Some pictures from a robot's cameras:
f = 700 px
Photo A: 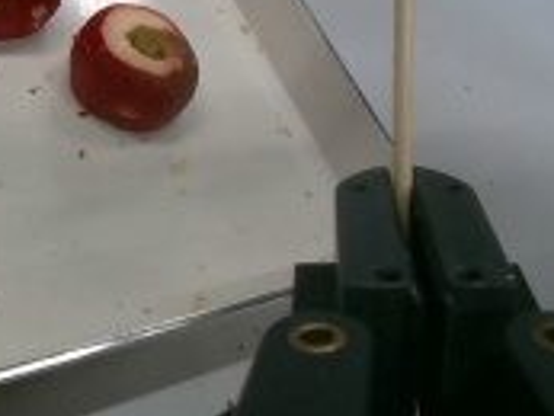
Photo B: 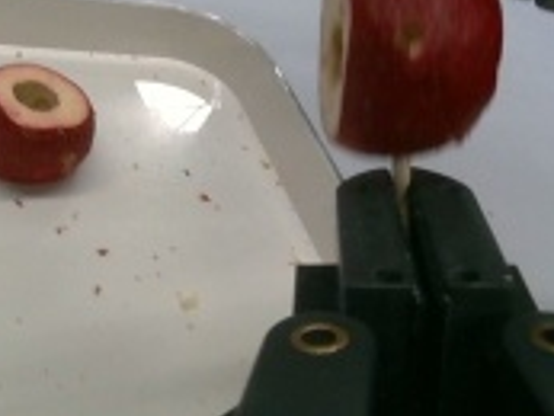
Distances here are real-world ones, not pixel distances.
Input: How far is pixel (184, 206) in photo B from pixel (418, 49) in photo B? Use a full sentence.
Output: Measured point to point, pixel (184, 206) in photo B and pixel (418, 49) in photo B are 12.7 cm apart.
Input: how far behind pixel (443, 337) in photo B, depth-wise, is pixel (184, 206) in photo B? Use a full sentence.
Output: The depth offset of pixel (184, 206) in photo B relative to pixel (443, 337) in photo B is 12.5 cm.
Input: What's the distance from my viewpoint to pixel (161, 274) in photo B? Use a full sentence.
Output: The scene depth at pixel (161, 274) in photo B is 18.1 cm.
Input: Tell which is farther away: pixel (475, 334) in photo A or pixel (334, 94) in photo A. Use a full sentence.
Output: Comparing pixel (334, 94) in photo A and pixel (475, 334) in photo A, the more distant object is pixel (334, 94) in photo A.
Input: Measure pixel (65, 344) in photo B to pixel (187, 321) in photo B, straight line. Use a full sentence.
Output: The estimated distance from pixel (187, 321) in photo B to pixel (65, 344) in photo B is 2.9 cm.
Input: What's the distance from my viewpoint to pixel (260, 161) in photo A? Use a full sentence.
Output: From the lens, pixel (260, 161) in photo A is about 18.2 cm away.
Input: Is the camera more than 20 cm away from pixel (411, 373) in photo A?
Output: no
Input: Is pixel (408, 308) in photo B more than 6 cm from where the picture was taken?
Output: yes
